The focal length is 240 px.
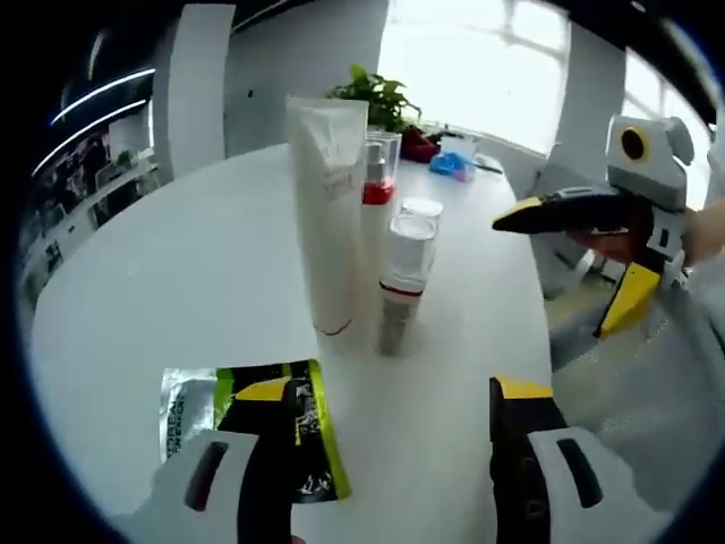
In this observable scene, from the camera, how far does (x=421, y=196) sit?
521 millimetres

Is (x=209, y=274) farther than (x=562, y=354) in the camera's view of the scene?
Yes

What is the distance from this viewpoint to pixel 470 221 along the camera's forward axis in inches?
17.77

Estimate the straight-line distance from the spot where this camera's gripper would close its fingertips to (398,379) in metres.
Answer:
0.07

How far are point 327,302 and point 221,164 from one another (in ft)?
3.15

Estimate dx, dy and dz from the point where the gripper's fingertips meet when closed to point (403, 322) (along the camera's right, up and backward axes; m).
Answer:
(0.015, 0.021, -0.041)

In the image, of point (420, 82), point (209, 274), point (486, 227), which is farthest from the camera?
point (420, 82)

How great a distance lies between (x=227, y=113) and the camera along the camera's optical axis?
6.795 ft

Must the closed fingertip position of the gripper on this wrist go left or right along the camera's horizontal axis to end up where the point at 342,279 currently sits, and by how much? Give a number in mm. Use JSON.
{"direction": "left", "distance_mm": 24}

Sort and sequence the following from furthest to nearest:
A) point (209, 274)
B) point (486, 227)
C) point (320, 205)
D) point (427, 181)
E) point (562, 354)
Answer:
1. point (427, 181)
2. point (486, 227)
3. point (209, 274)
4. point (562, 354)
5. point (320, 205)

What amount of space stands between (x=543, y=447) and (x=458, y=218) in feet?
1.48

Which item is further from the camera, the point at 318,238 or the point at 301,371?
the point at 301,371

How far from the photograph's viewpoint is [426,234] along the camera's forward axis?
0.435 feet

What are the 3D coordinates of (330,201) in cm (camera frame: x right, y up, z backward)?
(-2.8, 3.9, -11.2)

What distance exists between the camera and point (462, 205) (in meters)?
0.52

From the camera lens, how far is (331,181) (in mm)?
107

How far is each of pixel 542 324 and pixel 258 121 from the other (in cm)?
322.6

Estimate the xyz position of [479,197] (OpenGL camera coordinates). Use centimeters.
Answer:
(25.3, 22.0, -58.9)

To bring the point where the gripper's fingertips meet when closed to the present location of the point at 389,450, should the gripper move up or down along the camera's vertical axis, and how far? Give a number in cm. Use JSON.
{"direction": "down", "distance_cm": 7.1}

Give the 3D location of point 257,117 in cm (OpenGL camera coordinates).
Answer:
(-154.9, 195.5, -209.7)

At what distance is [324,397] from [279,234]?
263 millimetres

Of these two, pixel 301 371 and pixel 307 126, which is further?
pixel 301 371

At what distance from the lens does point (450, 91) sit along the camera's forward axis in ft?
5.16

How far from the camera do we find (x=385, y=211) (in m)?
0.16

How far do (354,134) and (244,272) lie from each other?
0.23 metres

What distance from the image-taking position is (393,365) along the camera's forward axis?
7.75 inches

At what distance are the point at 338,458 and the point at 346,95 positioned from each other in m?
1.01
